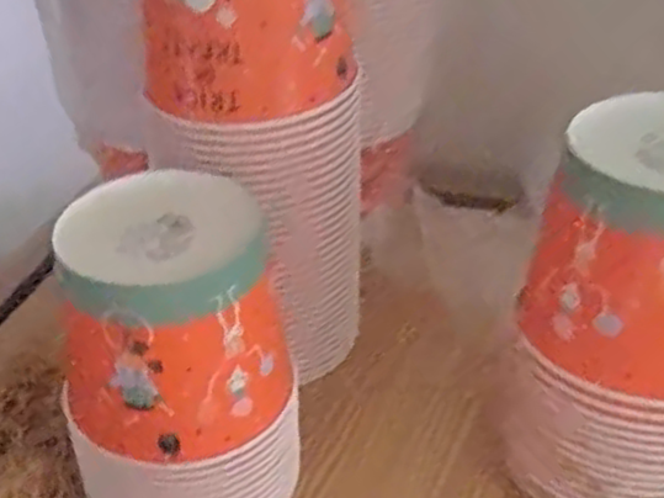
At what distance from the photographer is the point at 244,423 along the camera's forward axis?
1.742 ft

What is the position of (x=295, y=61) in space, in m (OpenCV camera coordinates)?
(-0.026, -0.122, 0.566)

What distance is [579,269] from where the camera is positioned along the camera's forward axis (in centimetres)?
51.8

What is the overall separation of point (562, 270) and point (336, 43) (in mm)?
207

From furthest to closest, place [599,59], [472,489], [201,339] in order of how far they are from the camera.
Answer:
[599,59], [472,489], [201,339]

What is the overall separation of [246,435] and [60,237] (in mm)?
172

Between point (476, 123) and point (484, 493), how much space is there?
371mm

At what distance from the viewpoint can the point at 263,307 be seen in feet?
1.724

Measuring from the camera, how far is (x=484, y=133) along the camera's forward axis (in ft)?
2.780

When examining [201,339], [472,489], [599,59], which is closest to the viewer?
[201,339]

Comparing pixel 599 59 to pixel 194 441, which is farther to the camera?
pixel 599 59

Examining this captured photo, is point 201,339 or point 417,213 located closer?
point 201,339

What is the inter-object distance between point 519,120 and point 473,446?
33.9cm

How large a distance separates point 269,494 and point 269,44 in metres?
0.306

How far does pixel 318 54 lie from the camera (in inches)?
22.37

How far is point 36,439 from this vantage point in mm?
616

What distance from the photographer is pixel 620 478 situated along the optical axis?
22.44 inches

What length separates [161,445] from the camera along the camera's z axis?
512 mm

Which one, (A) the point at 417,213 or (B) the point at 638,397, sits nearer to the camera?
(B) the point at 638,397

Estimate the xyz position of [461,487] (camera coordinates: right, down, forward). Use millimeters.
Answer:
(90, 169, 617)

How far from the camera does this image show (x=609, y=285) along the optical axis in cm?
51.2

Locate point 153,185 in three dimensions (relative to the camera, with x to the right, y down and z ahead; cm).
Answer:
(-11.6, -4.1, 54.5)

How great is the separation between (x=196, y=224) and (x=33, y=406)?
0.814ft
